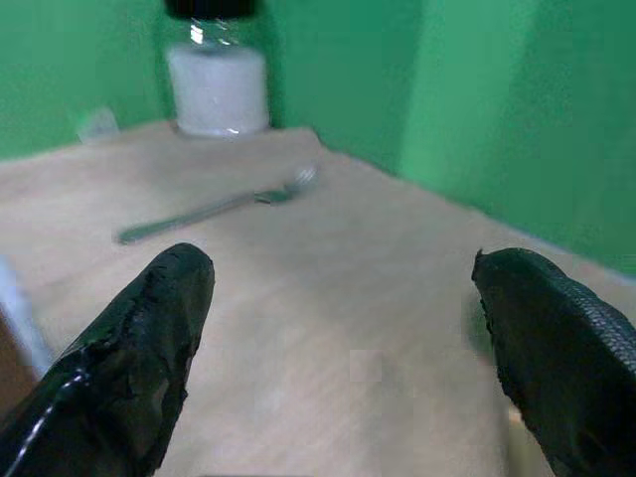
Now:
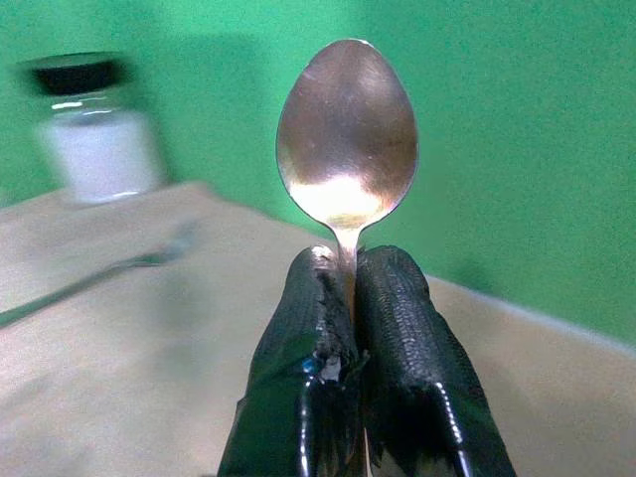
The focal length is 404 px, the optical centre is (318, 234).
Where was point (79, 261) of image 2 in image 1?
[201, 189]
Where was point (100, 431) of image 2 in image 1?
[257, 348]
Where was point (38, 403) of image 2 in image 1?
hidden
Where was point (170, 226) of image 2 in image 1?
[284, 167]
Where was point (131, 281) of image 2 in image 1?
[257, 214]
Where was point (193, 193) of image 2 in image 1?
[301, 138]
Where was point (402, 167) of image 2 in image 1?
moved
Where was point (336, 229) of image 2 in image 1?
moved
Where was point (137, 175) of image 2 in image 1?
[250, 113]
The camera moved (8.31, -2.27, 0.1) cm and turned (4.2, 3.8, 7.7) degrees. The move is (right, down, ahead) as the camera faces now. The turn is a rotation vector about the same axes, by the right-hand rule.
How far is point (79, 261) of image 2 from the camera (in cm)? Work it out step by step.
In image 1: (201, 189)
Lens distortion: small
With the camera's turn undone = (201, 189) rotated by (-4.2, -3.8, -7.7) degrees = (169, 236)
Parallax in x = 169 - 79 = 90 px
Pixels from centre = 169 - 318 = -149 px
Depth = (focal length * move right - pixels from centre * move ahead) / parallax = (404 * 8.31 - (-149) * 0.1) / 90 = (3357.24 - (-14.9)) / 90 = 3372.14 / 90 = 37.5 cm
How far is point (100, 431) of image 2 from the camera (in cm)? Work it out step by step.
In image 1: (257, 348)
Lens distortion: small
With the camera's turn undone = (257, 348) rotated by (-4.2, -3.8, -7.7) degrees = (246, 391)
Parallax in x = 246 - 100 = 146 px
Pixels from centre = 246 - 318 = -72 px
Depth = (focal length * move right - pixels from centre * move ahead) / parallax = (404 * 8.31 - (-72) * 0.1) / 146 = (3357.24 - (-7.2)) / 146 = 3364.44 / 146 = 23.0 cm
